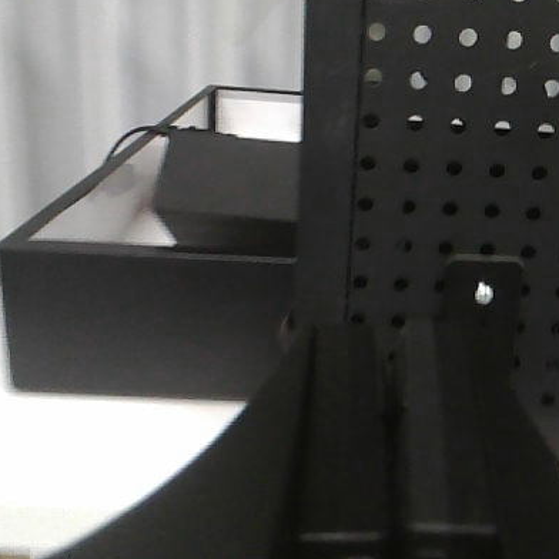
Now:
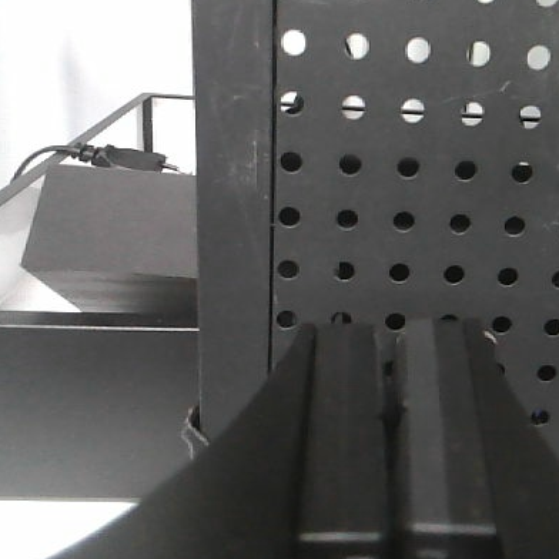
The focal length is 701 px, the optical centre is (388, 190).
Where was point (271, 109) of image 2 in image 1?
[358, 81]
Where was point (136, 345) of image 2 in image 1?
[240, 272]
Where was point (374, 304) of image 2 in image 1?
[430, 234]
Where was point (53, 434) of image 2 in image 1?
[173, 342]
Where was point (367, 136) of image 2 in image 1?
[428, 102]
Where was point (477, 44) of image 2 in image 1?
[512, 33]
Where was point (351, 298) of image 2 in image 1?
[412, 229]
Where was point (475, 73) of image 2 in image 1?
[510, 55]
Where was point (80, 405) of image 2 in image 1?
[195, 319]
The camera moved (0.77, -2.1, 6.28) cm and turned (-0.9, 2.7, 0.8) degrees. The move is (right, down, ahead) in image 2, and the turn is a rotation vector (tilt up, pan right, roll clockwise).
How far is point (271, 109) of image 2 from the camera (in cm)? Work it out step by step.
Match in image 1: (358, 81)
Lens distortion: small
With the camera's turn undone = (358, 81) rotated by (0.9, -2.7, -0.8) degrees = (323, 70)
Disparity in x = 323 − 271 = 52 px
Pixels from centre = 323 − 388 = -65 px
Depth = (focal length × move right − pixels from centre × move ahead) ÷ disparity = (701 × 0.77 − (-65) × 6.28) ÷ 52 = (539.77 − (-408.2)) ÷ 52 = 947.97 ÷ 52 = 18.2 cm
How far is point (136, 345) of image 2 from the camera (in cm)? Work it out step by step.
Match in image 1: (240, 272)
Lens distortion: small
With the camera's turn undone = (240, 272) rotated by (0.9, -2.7, -0.8) degrees = (207, 264)
Disparity in y = 264 − 345 = -81 px
Pixels from centre = 264 − 190 = 74 px
Depth = (focal length × move down − pixels from centre × move ahead) ÷ disparity = (701 × (-2.1) − 74 × 6.28) ÷ (-81) = (-1472.1 − 464.72) ÷ (-81) = -1936.82 ÷ (-81) = 23.9 cm
